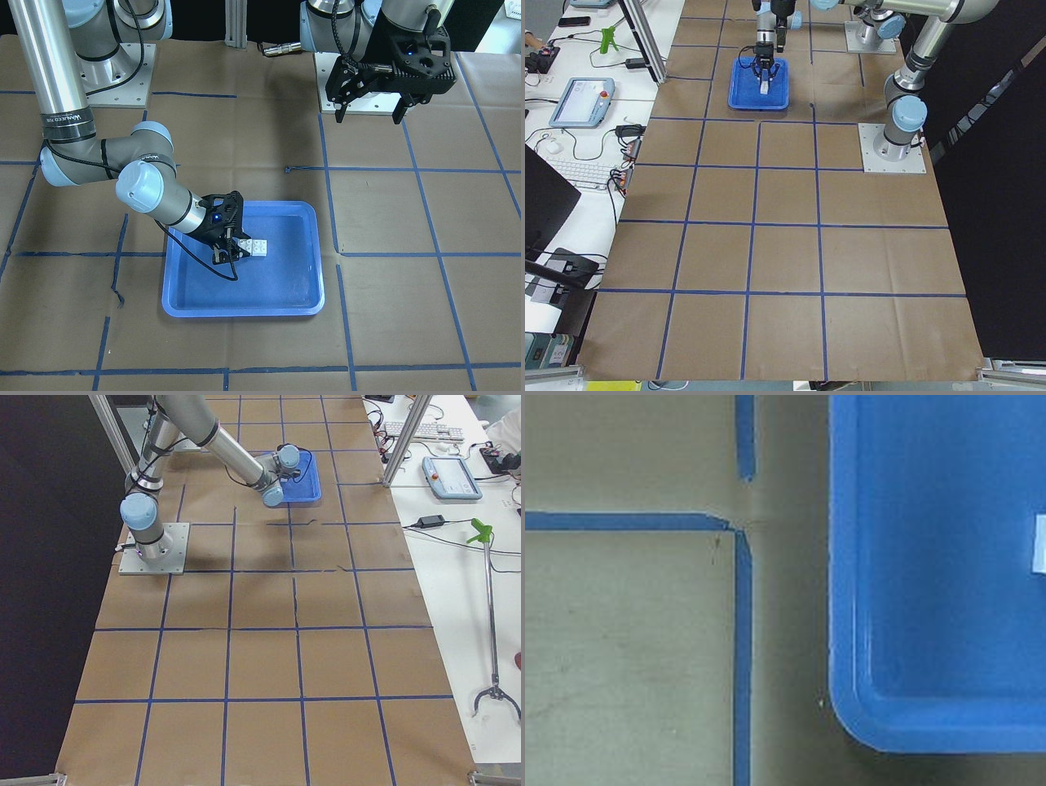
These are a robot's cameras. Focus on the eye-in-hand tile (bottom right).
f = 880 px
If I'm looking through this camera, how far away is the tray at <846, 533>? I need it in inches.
about 18.3 in
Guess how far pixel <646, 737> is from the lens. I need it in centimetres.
about 50.3 cm
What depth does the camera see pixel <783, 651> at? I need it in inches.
about 19.7 in
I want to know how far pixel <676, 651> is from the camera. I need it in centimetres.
about 50.1 cm
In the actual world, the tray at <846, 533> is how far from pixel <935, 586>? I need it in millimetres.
about 69 mm
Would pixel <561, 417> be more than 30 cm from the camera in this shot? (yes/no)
yes
